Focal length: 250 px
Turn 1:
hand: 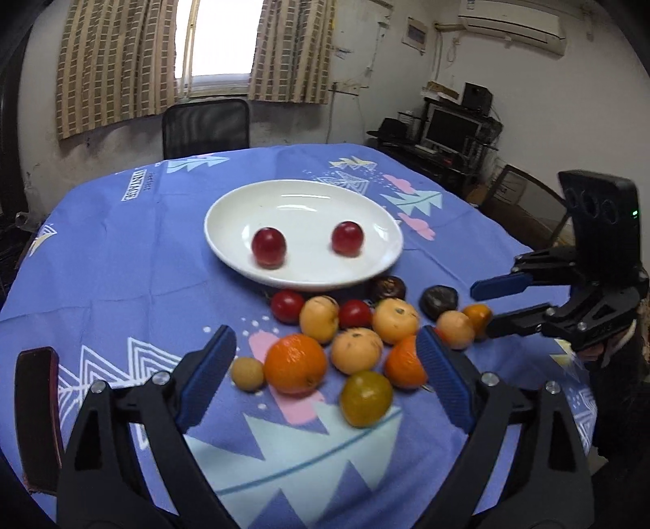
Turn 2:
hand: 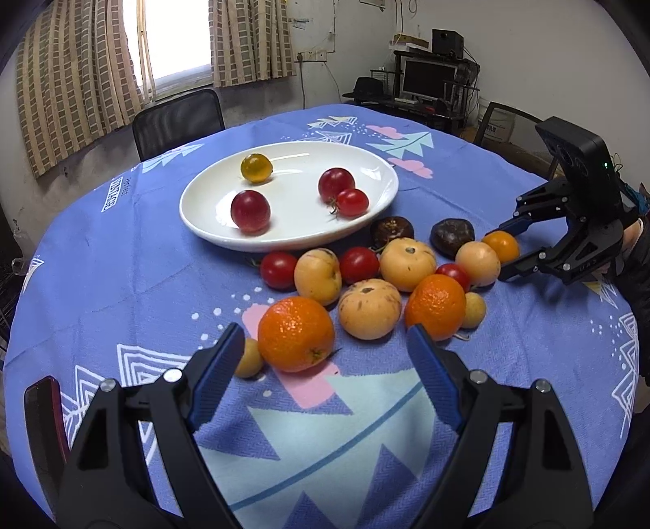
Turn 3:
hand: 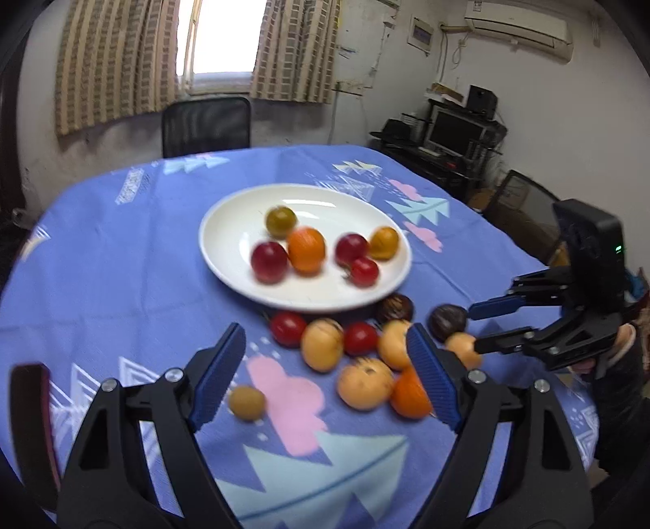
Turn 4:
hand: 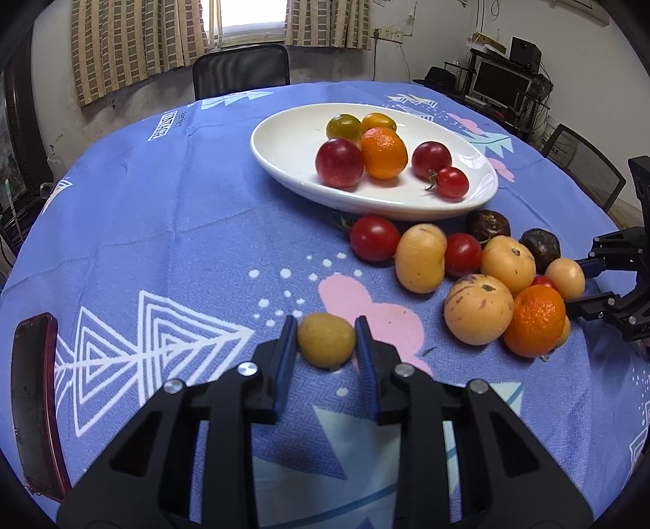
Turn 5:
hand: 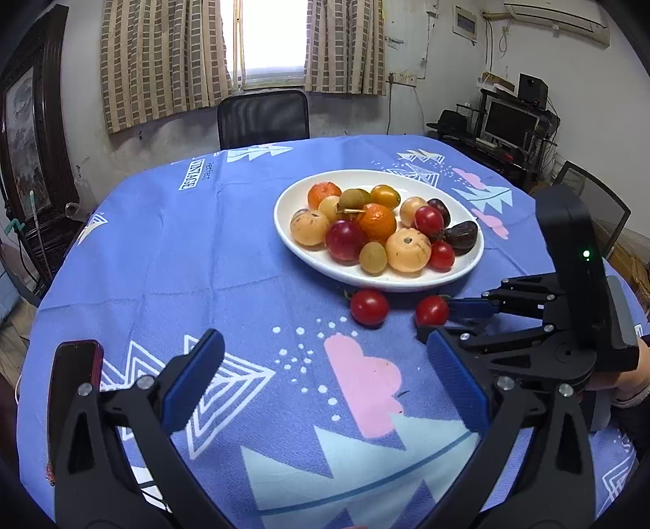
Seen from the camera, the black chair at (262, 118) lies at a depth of 99.5 cm.
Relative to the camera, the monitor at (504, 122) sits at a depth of 120.9 cm.
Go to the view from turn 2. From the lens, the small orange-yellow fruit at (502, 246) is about 18.5 cm away.
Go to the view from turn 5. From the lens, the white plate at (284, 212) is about 29.1 cm away.
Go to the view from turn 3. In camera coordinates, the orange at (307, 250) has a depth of 25.1 cm.
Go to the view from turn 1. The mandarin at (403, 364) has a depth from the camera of 16.9 cm.
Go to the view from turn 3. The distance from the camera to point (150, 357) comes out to 16.4 cm.
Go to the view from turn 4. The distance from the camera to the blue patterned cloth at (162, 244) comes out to 16.0 cm.
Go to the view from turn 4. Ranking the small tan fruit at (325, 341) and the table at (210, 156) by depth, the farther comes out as the table.
